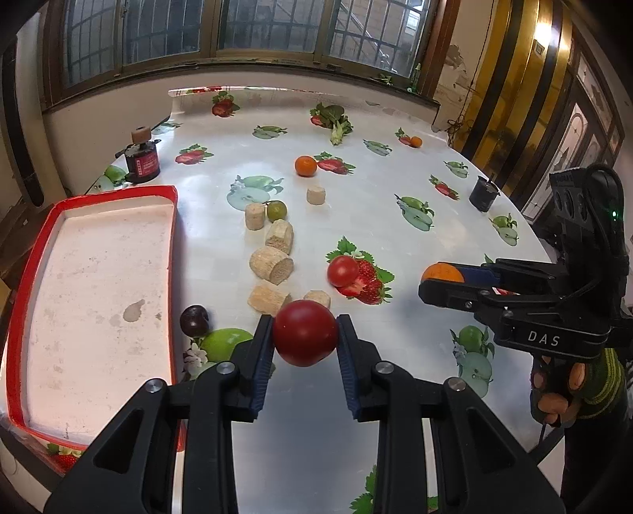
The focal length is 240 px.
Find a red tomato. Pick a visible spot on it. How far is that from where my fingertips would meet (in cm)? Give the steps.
Where the fingertips would meet: pixel (303, 322), depth ≈ 13.1 cm
Red tomato: pixel (304, 327), depth ≈ 10.5 cm
Forward = object depth - fingertip depth = 10.5 - 13.1 = -2.6 cm
Right of the fingertips ≈ 0.0 cm
Down from the fingertips ≈ -0.5 cm
Straight-line distance = sqrt(forward^2 + right^2 + down^2) = sqrt((-2.6)^2 + 0.0^2 + (-0.5)^2) = 2.6 cm
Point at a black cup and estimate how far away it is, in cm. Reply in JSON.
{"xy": [484, 193], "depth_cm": 41.9}
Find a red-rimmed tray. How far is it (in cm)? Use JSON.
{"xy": [99, 325], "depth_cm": 16.8}
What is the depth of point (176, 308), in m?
0.21
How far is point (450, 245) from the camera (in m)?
0.34
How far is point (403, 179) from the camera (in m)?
0.45
